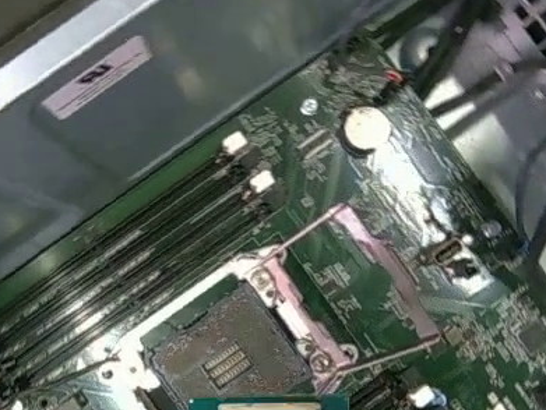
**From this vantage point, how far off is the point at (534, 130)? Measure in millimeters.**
284 mm

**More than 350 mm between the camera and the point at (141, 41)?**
nope

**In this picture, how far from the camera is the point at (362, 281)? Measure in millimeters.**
256 mm

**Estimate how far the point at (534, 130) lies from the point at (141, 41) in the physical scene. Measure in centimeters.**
21.3 cm

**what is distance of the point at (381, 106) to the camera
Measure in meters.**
0.266 m

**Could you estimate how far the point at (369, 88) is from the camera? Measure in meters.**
0.267 m

